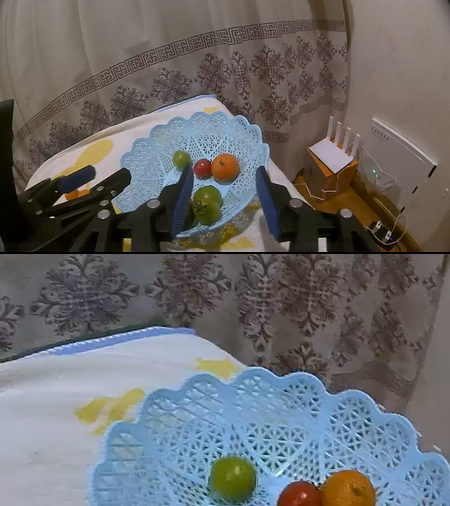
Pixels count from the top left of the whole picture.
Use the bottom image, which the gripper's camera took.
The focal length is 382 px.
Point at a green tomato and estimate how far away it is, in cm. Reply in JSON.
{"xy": [232, 479], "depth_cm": 23.0}
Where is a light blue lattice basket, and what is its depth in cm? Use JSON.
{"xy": [148, 456], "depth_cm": 23.4}
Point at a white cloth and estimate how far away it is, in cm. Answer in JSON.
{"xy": [0, 456], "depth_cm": 28.6}
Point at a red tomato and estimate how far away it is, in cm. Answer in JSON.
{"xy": [298, 502], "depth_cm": 21.8}
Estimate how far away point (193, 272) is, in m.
0.523
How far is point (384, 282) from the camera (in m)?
0.731
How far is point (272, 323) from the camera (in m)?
0.489
